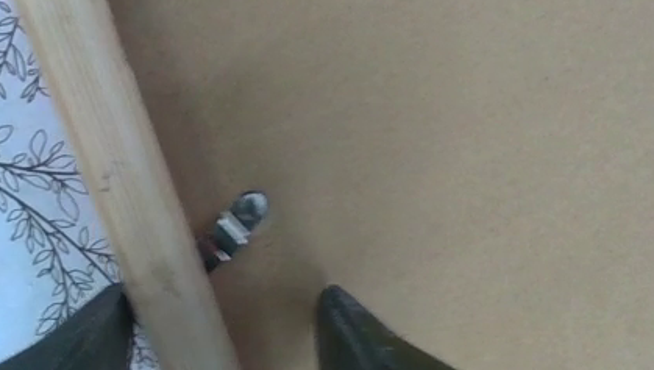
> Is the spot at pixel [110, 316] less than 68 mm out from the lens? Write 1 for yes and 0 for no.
0
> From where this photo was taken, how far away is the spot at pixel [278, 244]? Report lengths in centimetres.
15.3 cm
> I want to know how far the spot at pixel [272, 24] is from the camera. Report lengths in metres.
0.144 m
